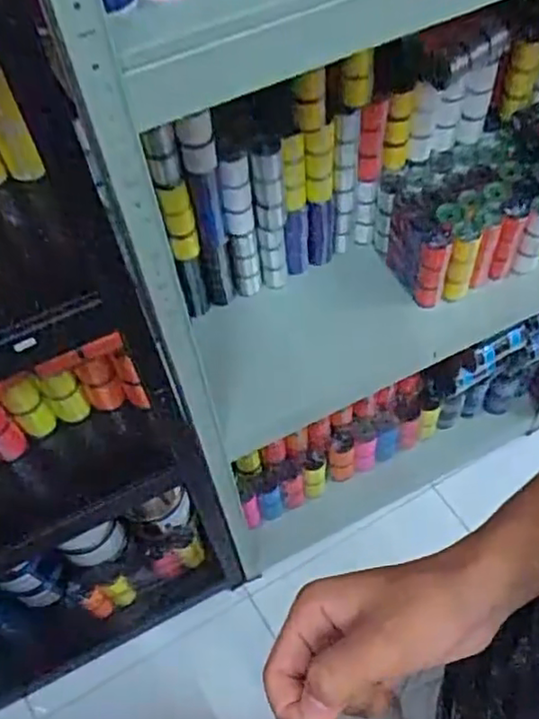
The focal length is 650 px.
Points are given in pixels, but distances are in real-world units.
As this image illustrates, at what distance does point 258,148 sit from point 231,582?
34.08 inches

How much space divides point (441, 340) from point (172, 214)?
475mm

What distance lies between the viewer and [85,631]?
4.229 feet

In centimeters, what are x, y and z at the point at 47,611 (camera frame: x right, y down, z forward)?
(-44.2, 51.5, 125.7)

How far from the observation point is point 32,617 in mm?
1259

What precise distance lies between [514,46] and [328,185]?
0.315m

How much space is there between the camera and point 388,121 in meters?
1.016

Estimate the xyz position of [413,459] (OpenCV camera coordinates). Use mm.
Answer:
(333, 241, 1449)

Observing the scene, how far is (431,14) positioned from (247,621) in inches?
46.14

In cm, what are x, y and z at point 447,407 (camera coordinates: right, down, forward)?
(39.9, 12.2, 142.8)

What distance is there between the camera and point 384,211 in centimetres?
110.6

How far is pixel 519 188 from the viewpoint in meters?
1.050

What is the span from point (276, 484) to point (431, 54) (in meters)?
0.775

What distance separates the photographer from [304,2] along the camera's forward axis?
0.574 meters

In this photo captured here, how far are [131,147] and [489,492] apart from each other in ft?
4.235

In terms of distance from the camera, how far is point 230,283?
1079mm

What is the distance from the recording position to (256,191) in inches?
38.68

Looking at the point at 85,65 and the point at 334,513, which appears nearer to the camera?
the point at 85,65

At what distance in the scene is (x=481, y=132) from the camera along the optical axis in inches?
43.87
